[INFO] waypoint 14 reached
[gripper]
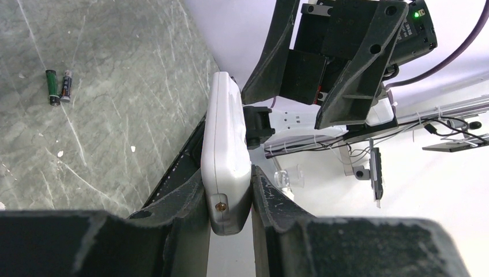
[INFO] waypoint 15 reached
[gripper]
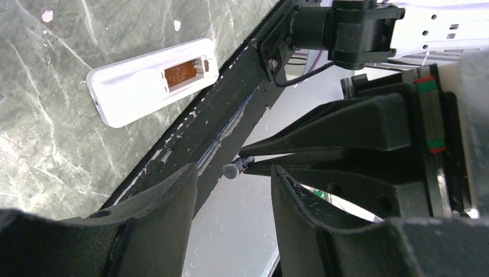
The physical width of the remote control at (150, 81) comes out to 4.8 cm.
